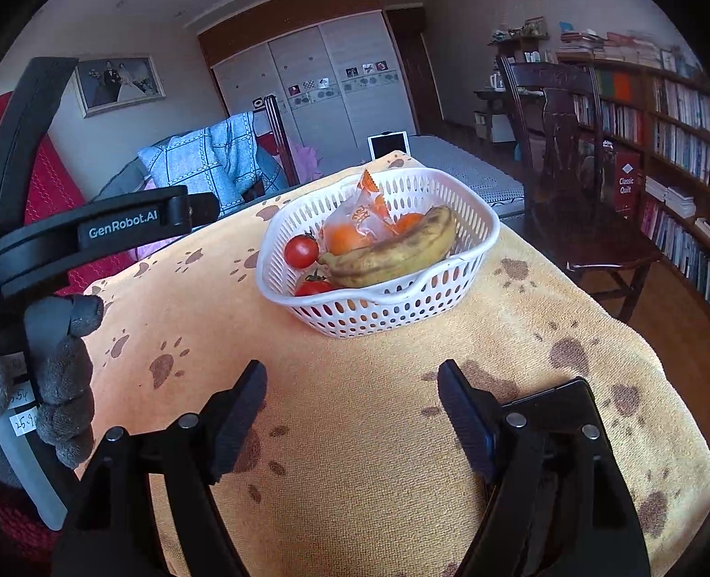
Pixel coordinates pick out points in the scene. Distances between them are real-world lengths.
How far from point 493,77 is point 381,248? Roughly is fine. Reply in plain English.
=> My estimate is 278 centimeters.
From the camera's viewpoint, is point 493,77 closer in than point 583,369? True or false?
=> False
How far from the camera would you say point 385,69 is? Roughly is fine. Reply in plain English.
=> Around 278 centimeters.
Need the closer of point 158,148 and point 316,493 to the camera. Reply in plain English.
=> Point 316,493 is nearer the lens.
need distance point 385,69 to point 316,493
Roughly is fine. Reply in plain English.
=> ~396 centimeters
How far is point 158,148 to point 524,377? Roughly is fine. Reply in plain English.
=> My estimate is 104 centimeters.
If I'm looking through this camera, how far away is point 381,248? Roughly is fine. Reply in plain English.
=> 18 centimeters from the camera.
